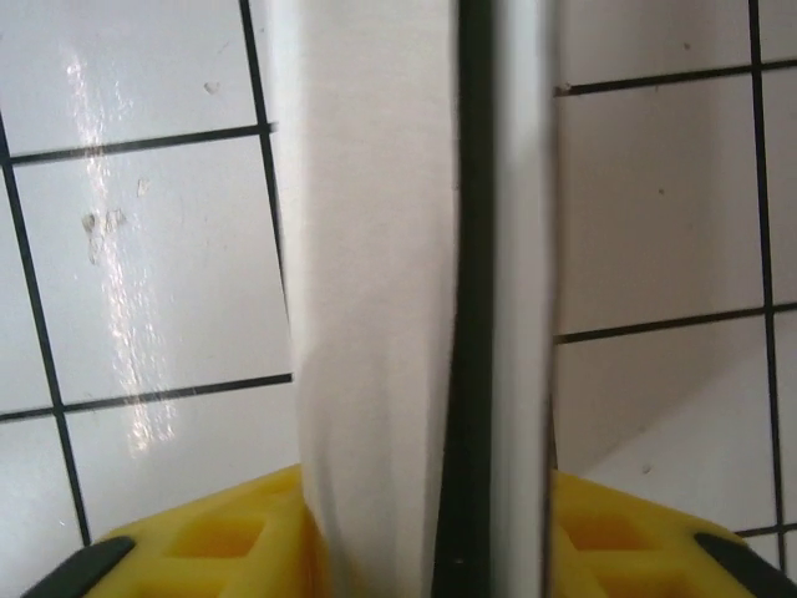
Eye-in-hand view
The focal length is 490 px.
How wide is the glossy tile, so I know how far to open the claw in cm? 9.5 centimetres.
